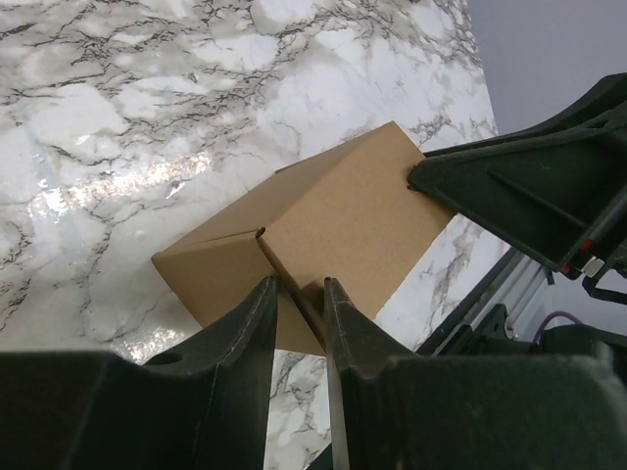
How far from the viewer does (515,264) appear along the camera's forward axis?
0.59 m

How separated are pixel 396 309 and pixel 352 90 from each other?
0.679ft

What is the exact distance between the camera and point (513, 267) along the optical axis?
0.58 m

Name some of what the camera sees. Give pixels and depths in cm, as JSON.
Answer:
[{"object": "paper box", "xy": [343, 215], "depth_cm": 16.2}]

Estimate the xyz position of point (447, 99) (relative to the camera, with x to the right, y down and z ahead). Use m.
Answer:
(0.164, -0.176, 0.478)

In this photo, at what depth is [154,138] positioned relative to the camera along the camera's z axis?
0.22 metres

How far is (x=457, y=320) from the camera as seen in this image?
1.453ft

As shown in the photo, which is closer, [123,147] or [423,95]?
[123,147]

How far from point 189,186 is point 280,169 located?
0.07 m

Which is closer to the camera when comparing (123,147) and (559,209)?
(559,209)

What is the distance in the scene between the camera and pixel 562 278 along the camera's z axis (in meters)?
0.66

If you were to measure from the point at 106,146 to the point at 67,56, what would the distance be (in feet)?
0.15

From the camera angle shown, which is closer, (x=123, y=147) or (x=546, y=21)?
(x=123, y=147)

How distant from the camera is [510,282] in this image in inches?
22.24

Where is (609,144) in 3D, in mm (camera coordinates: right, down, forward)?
(128, -41, 165)

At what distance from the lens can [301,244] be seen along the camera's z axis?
5.83 inches

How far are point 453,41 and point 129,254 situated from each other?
19.61 inches

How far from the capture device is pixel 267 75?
281 millimetres
